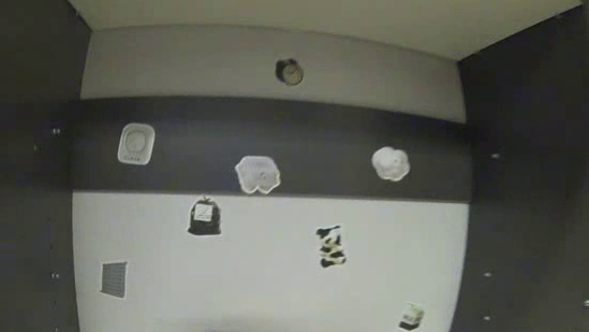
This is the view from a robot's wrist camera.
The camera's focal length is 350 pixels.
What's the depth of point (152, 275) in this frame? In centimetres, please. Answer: 32
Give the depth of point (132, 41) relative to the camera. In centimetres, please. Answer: 34
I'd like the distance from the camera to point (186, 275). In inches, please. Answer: 13
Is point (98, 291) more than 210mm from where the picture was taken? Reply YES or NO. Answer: YES
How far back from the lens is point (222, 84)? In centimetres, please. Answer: 36
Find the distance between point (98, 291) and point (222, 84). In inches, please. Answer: 12
